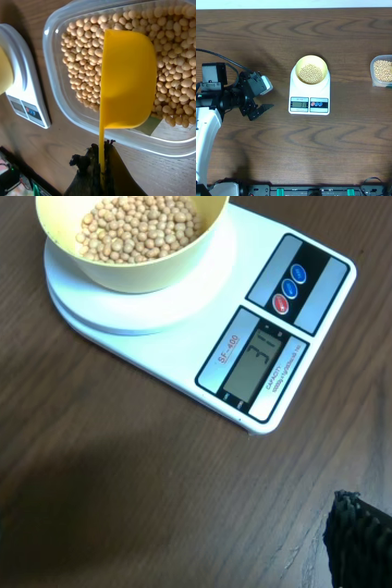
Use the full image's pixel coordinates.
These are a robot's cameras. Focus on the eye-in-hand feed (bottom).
### How far does the pale yellow bowl located at column 140, row 276 lie from the point of view of this shot?
~21.0 centimeters

### Which one is more distant from the lens: the point at column 368, row 245 or the point at column 359, row 566?
the point at column 368, row 245

### Pick the nearer of the point at column 198, row 316 and the point at column 346, row 250.
the point at column 198, row 316

### what is distance of the display located at column 256, row 368 to the camera
~24.5 centimeters

### Give me the range from the camera to the point at column 285, row 211.
~30.9 centimeters

### Tell me the distance between the camera and the point at column 282, row 268.
~26.7 centimeters

